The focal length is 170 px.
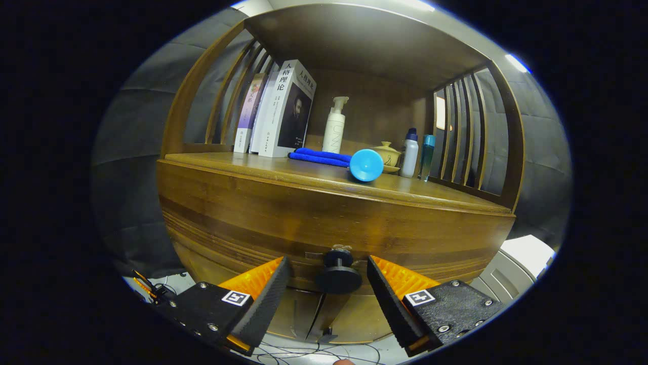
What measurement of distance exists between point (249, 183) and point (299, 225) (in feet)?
0.197

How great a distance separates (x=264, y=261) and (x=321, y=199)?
0.099 meters

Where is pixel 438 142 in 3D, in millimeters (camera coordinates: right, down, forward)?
(334, -164, 406)

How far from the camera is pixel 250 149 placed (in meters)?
0.322

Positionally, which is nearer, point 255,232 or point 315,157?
point 255,232

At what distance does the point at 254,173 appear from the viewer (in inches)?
5.35

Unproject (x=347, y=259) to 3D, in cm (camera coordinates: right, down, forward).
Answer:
(1.7, 7.1, 13.3)

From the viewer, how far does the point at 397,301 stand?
0.217 ft

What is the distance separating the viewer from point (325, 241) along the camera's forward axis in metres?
0.137

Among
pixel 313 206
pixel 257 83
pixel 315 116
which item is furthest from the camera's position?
pixel 315 116

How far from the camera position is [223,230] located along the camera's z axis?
0.145 m

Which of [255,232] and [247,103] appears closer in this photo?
[255,232]

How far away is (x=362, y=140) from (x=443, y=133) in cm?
25.9

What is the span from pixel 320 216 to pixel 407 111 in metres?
0.508

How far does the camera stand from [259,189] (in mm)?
132

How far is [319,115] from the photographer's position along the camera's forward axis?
1.485 ft

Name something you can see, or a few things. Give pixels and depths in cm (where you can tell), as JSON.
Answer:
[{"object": "black drawer knob", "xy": [338, 271]}, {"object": "blue ball", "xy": [365, 166], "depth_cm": 14.4}, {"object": "countertop", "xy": [283, 175], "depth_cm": 13.6}]

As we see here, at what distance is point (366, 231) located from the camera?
0.133 metres
